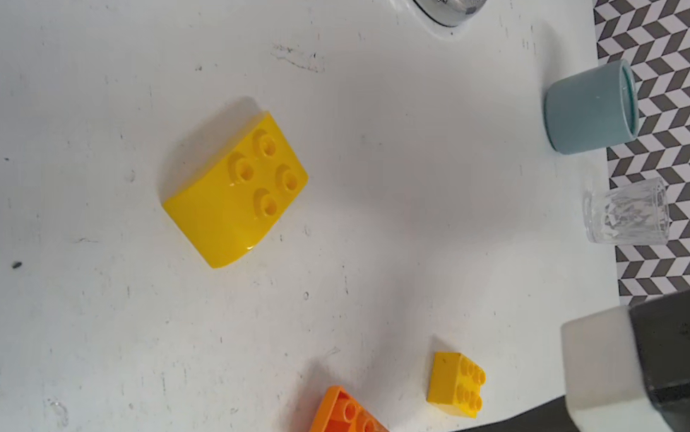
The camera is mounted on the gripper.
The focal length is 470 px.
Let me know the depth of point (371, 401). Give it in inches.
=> Around 10 inches
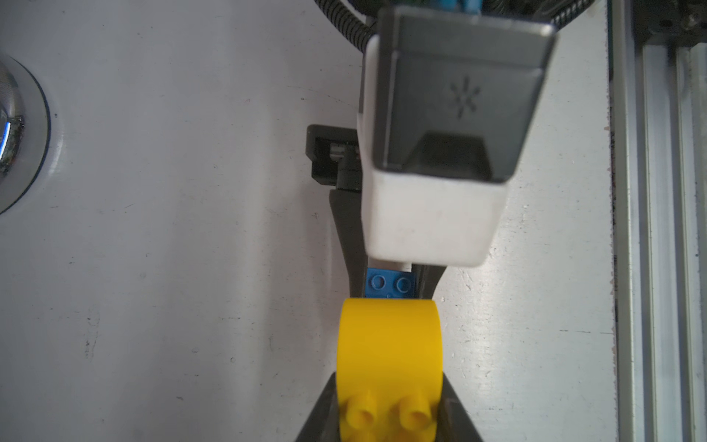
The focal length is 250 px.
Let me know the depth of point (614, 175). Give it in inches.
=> Around 8 inches
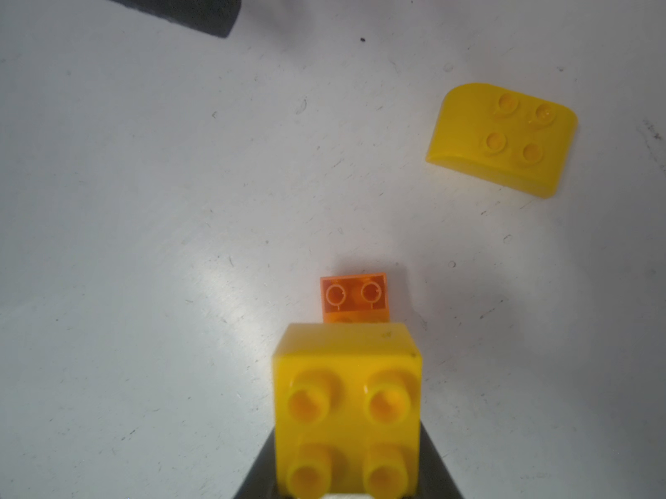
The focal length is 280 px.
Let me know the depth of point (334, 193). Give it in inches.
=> Around 6 inches
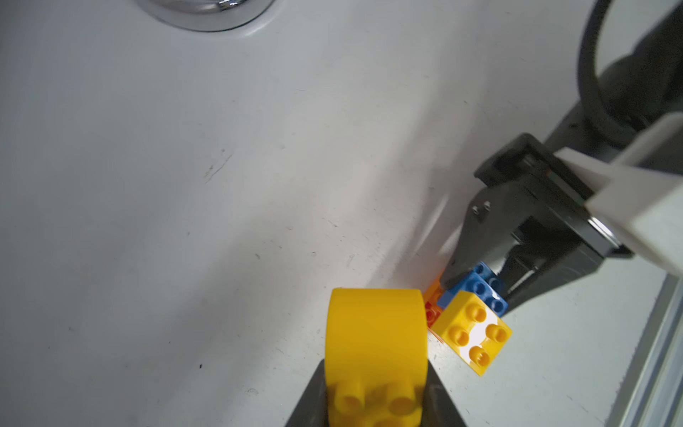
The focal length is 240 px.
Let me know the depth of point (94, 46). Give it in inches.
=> Around 8 inches
